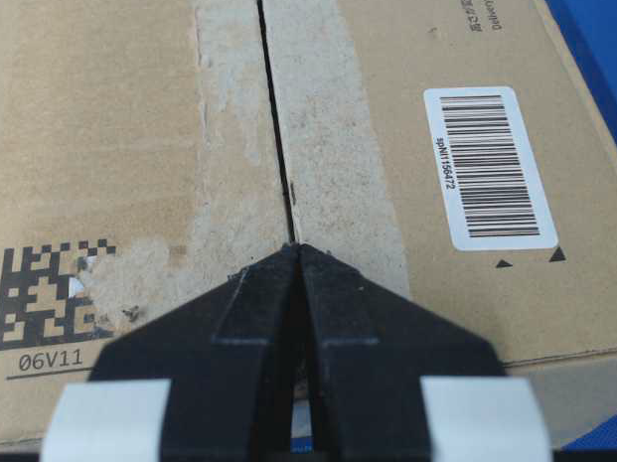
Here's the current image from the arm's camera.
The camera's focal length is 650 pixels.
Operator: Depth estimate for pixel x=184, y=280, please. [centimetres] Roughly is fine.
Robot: 16 cm
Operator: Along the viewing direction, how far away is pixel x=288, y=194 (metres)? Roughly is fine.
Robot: 0.18 m
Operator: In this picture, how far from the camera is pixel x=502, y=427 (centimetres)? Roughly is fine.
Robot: 8 cm
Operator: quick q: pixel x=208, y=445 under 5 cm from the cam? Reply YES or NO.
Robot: NO
